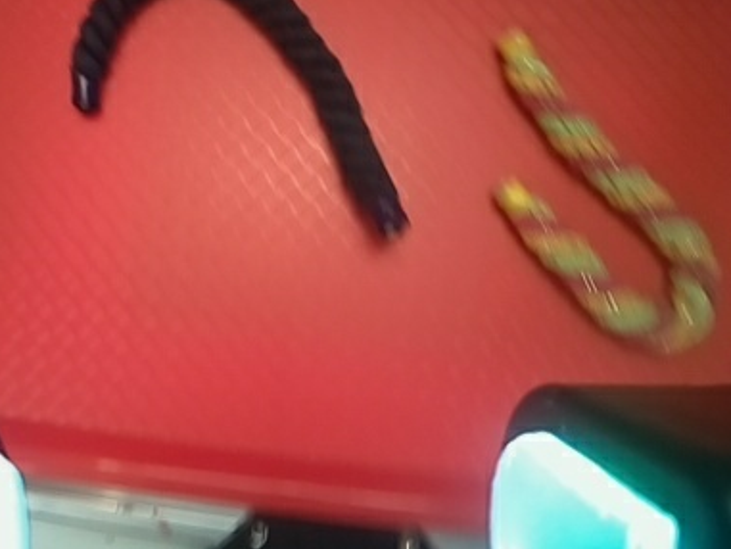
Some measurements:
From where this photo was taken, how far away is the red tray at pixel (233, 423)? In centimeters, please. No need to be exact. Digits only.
26
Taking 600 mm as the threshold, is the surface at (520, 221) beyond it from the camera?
No.
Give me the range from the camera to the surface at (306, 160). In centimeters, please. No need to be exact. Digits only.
27
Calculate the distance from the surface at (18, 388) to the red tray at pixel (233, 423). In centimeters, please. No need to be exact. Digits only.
9
